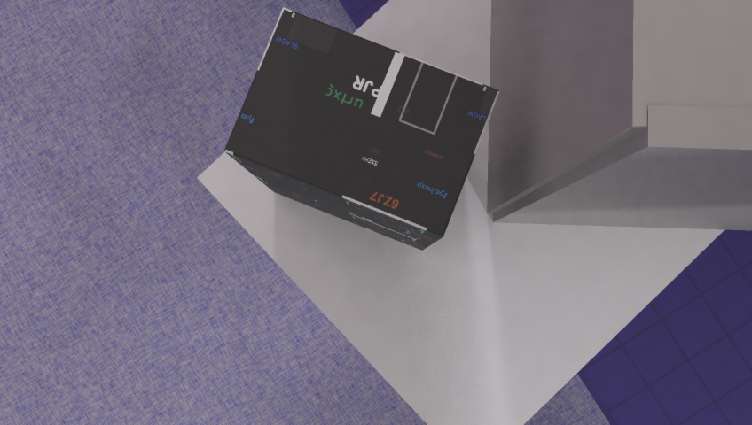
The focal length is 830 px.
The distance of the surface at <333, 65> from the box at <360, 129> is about 1.0 inches.
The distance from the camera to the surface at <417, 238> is 14.8 inches.
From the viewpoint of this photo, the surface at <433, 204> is 12.1 inches away.
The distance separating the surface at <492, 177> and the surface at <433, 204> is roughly 5.5 inches.
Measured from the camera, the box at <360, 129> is 12.2 inches away.
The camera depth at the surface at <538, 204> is 13.6 inches.
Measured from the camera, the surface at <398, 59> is 12.3 inches away.
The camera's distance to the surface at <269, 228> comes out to 18.1 inches.
